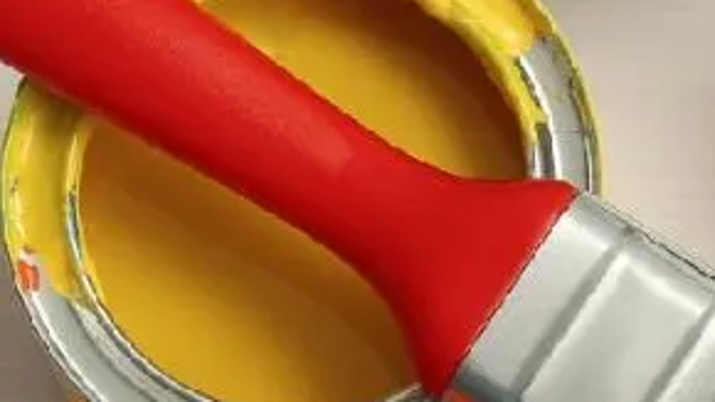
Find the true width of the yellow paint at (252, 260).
0.065 m

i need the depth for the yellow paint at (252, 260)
0.621 m

